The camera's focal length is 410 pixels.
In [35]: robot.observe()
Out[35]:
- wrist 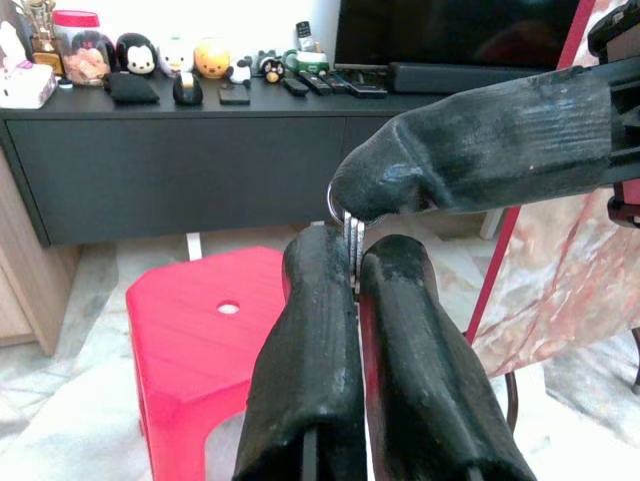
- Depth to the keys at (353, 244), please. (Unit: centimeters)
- 9.7 cm from the camera.
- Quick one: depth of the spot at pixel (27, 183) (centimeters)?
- Roughly 91.8 cm from the viewpoint.
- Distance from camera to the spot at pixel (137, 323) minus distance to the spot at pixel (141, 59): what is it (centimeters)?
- Approximately -54.1 cm.
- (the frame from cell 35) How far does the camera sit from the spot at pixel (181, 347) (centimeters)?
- 54.3 cm.
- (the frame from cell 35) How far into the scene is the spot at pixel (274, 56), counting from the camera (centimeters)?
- About 128.0 cm from the camera.
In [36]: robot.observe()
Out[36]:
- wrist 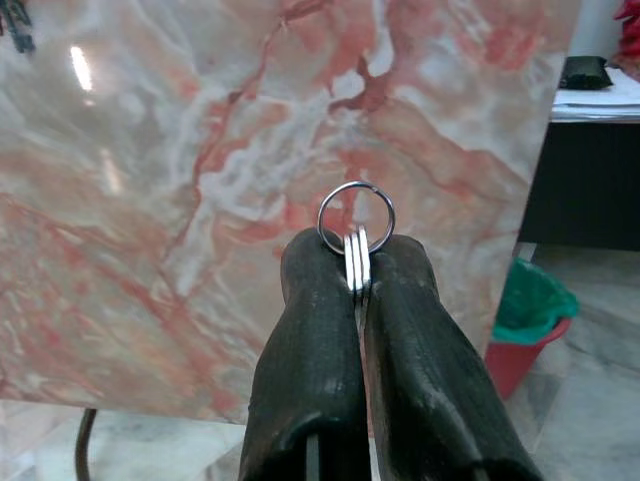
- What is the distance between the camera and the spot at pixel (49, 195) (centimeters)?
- 44.4 cm, roughly.
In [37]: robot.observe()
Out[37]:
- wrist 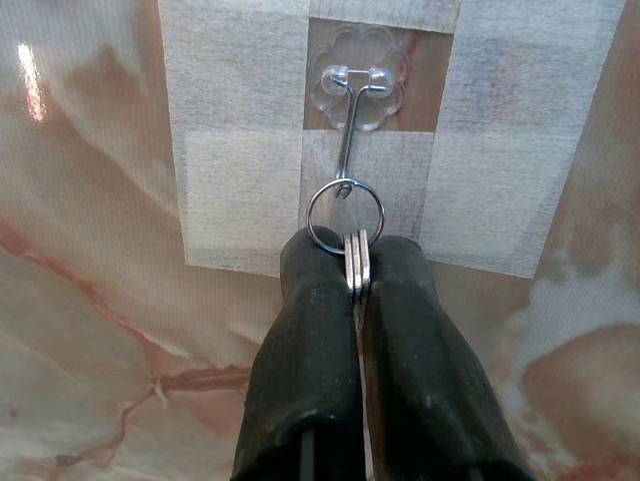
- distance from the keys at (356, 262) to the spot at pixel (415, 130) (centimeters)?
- Around 3.5 cm.
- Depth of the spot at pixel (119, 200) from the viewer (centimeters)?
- Roughly 10.9 cm from the viewpoint.
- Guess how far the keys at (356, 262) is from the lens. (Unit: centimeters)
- The camera is 10.3 cm from the keys at (356, 262).
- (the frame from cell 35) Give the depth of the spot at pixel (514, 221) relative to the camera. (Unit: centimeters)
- Somewhere near 60.3 cm.
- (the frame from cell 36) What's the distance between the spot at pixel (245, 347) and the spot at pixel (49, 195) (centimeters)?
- The distance is about 29.2 cm.
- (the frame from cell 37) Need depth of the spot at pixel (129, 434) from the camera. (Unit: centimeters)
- 16.3 cm or so.
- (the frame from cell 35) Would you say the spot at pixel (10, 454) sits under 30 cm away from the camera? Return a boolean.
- false
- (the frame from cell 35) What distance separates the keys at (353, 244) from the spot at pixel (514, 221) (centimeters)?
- It comes to 57.8 cm.
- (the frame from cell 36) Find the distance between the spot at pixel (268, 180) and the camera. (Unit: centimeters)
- The camera is 39.4 cm from the spot at pixel (268, 180).
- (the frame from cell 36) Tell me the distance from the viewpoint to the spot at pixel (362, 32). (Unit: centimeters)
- I'd estimate 31.4 cm.
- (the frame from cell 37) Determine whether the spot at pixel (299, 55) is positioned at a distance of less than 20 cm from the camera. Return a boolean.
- true
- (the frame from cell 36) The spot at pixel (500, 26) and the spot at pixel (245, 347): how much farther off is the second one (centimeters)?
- 23.4 cm more distance.
